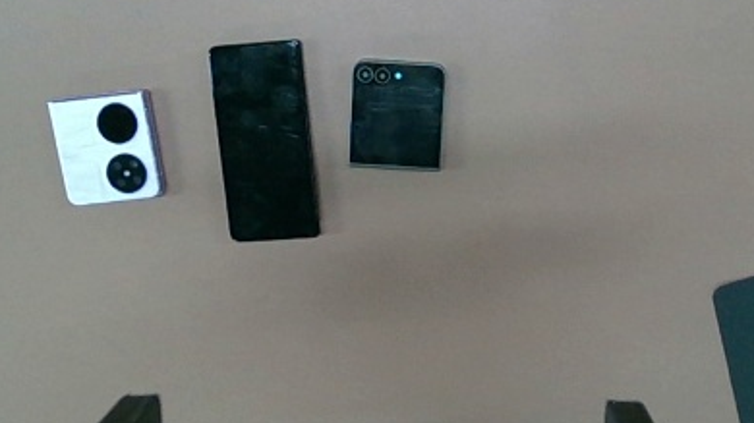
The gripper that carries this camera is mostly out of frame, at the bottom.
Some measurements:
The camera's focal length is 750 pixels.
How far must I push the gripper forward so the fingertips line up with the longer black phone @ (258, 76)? 41.8 centimeters.
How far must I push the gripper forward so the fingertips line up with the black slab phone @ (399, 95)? 42.4 centimeters.
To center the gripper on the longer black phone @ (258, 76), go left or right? Left.
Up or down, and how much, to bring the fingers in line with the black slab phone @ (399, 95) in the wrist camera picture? Up 5.5 centimeters.
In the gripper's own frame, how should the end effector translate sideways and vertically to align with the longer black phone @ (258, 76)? Left 12.5 centimeters and up 7.0 centimeters.
